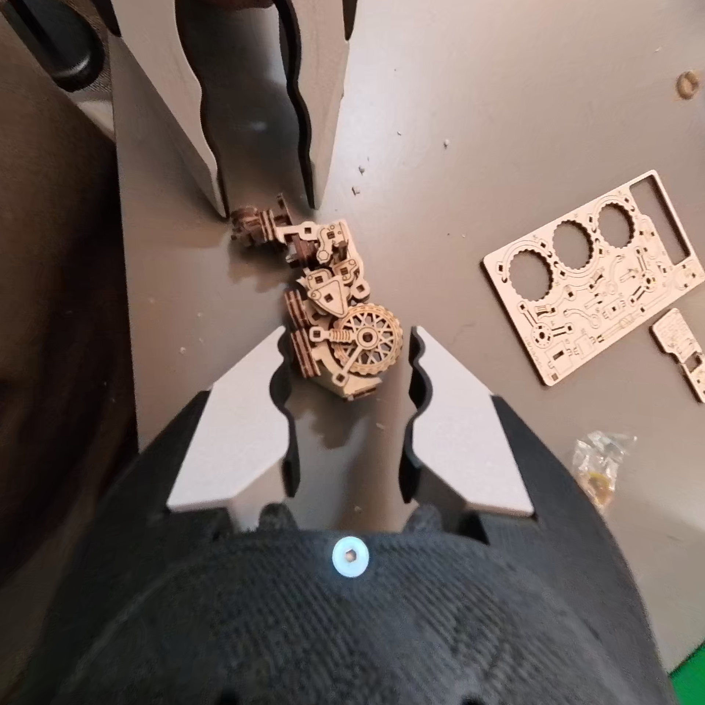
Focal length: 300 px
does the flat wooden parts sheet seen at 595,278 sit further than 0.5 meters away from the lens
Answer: No
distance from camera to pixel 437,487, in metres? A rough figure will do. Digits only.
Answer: 0.07
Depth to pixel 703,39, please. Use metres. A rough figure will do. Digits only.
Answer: 0.24
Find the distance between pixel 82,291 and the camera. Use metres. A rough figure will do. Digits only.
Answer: 0.13
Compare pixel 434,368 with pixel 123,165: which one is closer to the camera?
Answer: pixel 434,368
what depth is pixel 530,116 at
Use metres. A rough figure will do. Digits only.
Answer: 0.20
